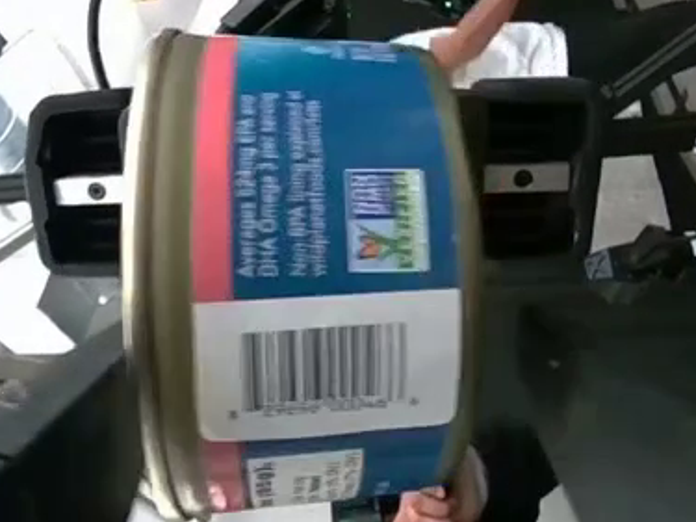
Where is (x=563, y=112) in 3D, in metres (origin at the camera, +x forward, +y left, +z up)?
(0.191, -0.066, 0.046)

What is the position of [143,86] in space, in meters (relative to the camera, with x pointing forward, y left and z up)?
(0.094, 0.033, 0.028)

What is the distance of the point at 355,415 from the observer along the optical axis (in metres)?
0.098

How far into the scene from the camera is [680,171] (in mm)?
2731

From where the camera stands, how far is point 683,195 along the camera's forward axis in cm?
266.9

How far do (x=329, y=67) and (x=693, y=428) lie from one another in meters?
0.072

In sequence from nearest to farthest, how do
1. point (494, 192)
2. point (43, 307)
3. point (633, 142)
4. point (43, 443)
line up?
point (43, 443) < point (494, 192) < point (633, 142) < point (43, 307)

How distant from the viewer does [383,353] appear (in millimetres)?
96

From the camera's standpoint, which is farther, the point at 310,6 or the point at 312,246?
the point at 310,6

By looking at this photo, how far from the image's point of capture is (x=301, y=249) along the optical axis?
9.2 centimetres

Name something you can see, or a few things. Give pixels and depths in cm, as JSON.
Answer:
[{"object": "blue-labelled can", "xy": [301, 257], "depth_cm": 9.2}]

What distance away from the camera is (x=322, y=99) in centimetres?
9.8

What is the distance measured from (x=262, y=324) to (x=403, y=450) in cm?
3.3

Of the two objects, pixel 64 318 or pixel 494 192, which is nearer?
pixel 494 192

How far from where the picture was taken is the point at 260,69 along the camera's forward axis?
0.322ft

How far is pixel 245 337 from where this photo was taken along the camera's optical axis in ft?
0.301

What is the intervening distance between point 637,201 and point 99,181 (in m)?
2.993

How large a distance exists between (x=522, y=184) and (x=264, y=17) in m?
0.156
